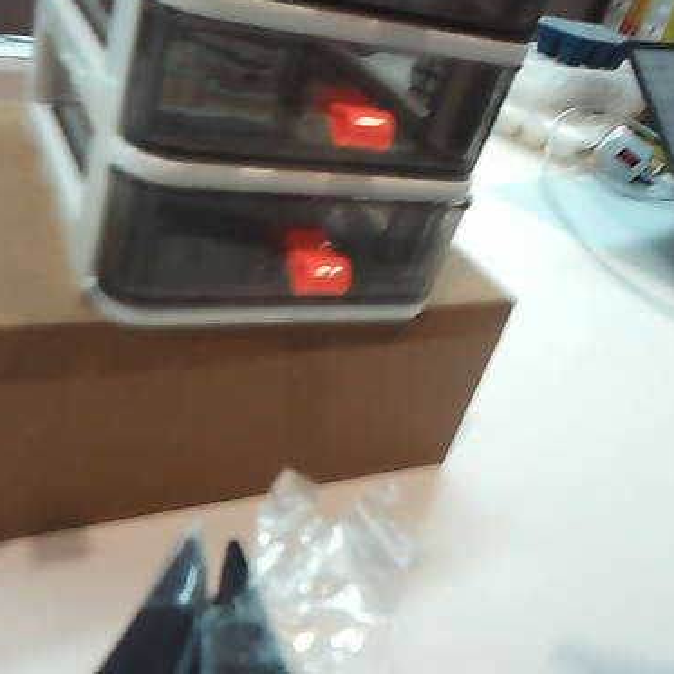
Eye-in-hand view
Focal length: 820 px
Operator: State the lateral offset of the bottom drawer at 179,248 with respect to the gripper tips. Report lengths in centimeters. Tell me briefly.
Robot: That's 3 cm to the left.
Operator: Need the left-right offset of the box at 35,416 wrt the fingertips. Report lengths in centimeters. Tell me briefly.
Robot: Probably 7 cm to the left.
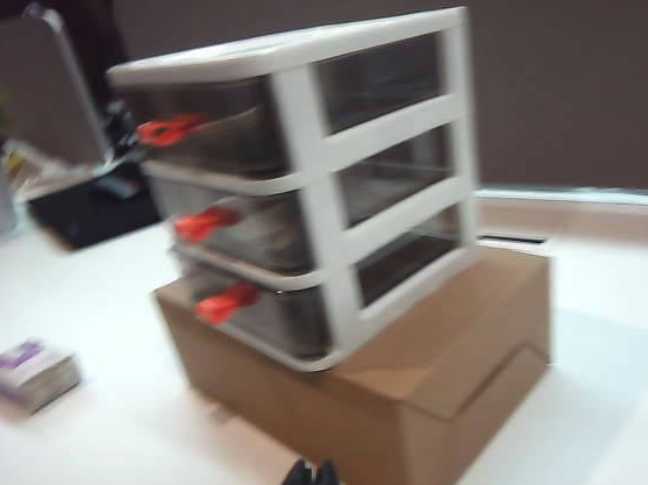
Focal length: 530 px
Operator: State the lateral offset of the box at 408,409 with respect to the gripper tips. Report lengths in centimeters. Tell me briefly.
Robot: That's 3 cm to the right.
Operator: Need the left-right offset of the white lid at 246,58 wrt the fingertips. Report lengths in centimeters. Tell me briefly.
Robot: Probably 4 cm to the left.
